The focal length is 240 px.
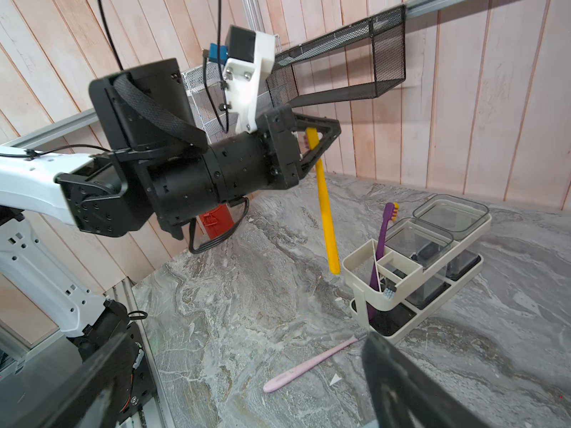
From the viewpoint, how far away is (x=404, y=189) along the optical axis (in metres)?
0.691

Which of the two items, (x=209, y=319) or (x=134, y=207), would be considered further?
(x=209, y=319)

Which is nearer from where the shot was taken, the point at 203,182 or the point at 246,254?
the point at 203,182

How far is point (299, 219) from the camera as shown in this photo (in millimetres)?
715

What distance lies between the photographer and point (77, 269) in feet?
1.970

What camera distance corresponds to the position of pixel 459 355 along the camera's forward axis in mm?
372

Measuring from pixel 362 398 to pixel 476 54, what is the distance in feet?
2.004

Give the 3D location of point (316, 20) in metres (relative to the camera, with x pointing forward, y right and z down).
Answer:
(0.694, 0.082, -0.512)

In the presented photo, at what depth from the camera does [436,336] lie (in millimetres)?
395

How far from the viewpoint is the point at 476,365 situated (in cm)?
36.0

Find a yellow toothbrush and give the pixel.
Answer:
(325, 218)

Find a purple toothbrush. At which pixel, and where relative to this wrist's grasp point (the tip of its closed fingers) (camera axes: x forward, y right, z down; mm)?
(382, 237), offset (298, 158, -17)

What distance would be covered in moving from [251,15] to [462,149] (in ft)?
2.353

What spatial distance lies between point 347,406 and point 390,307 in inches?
5.57

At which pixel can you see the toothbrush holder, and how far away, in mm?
(354,269), 402 mm

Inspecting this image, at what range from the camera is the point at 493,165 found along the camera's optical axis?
59.4 centimetres

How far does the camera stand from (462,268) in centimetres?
45.1

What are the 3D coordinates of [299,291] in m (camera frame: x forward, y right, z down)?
(0.516, 0.025, 0.153)

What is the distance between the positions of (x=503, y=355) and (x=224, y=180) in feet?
1.375

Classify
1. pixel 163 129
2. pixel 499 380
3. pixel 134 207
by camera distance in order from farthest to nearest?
pixel 499 380 > pixel 134 207 > pixel 163 129
